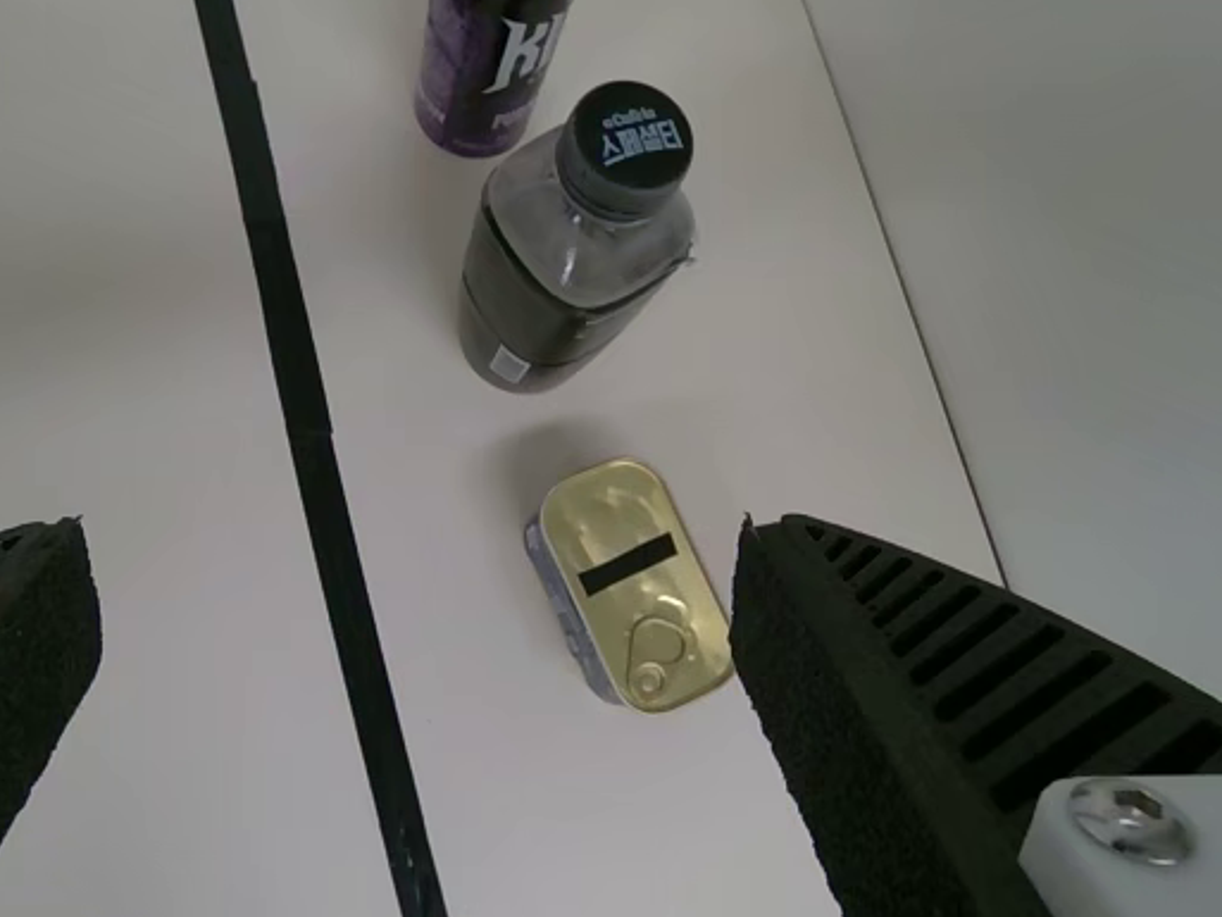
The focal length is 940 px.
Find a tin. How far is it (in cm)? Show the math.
Pixel: (637, 594)
Endpoints: (574, 474), (683, 705)
Apparent span = √((683 − 574)² + (705 − 474)²) = 255 px
True span ≈ 10.1 cm
Distance from the camera = focal length × true span / apparent span = 940 × 10.1 / 255 = 37.2 cm
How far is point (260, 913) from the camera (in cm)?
37.0
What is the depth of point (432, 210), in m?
0.45
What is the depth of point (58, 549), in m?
0.10
